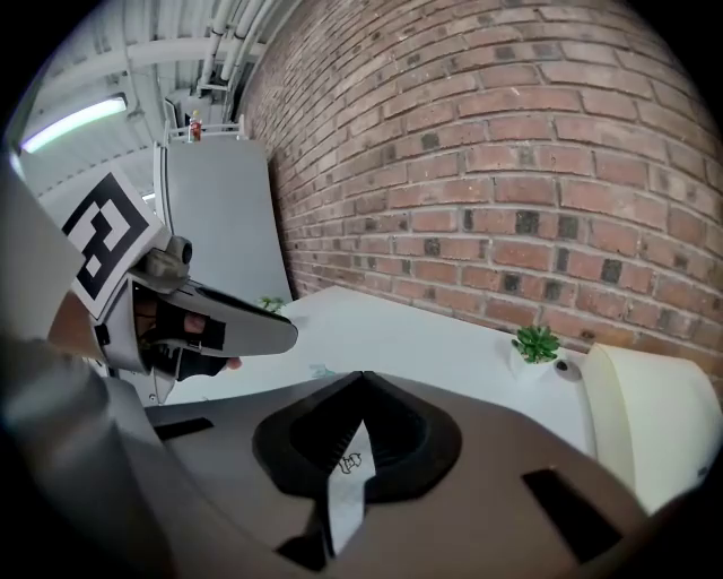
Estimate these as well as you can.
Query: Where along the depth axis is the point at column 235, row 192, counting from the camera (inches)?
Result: 25.0
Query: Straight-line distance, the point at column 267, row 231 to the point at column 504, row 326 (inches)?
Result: 39.9
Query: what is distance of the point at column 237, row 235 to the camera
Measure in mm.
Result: 693
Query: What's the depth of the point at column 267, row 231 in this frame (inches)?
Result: 31.2
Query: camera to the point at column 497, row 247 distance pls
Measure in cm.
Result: 27.5
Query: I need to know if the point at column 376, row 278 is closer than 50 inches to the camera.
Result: yes
